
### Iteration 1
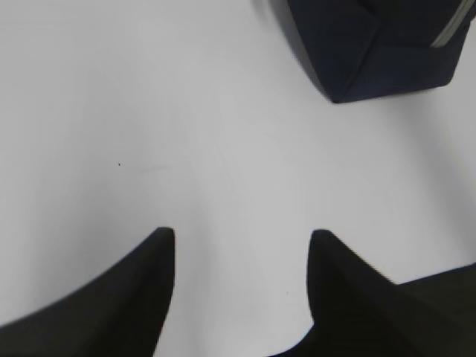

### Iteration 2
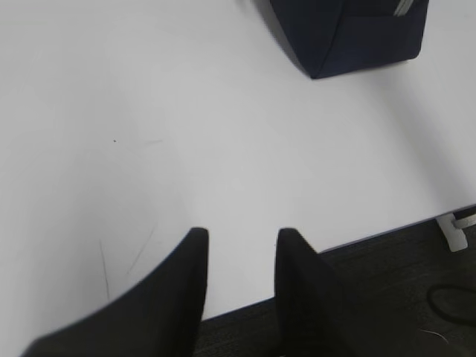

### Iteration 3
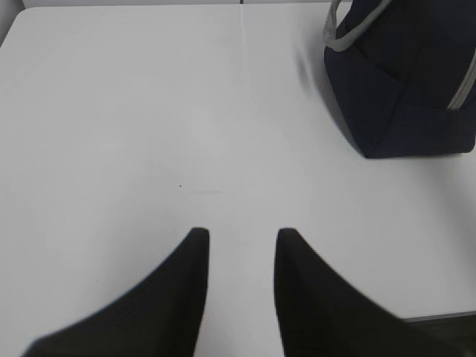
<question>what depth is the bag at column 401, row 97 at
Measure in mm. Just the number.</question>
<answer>371</answer>
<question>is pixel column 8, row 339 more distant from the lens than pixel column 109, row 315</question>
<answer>Yes</answer>
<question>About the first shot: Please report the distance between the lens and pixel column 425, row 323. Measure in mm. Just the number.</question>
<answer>68</answer>
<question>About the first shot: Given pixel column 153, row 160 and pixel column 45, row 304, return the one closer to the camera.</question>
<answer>pixel column 45, row 304</answer>
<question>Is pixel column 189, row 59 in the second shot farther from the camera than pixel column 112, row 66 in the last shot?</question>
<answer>No</answer>
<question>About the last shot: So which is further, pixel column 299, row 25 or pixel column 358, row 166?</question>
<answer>pixel column 299, row 25</answer>
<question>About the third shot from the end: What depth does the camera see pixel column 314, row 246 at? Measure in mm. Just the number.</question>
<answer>112</answer>
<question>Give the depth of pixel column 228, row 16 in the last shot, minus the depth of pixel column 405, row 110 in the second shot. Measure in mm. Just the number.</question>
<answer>237</answer>
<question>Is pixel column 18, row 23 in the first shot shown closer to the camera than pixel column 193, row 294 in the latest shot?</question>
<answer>No</answer>
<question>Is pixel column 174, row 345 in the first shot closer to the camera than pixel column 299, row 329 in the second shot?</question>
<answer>No</answer>
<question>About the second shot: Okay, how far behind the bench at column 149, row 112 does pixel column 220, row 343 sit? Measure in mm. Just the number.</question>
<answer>523</answer>
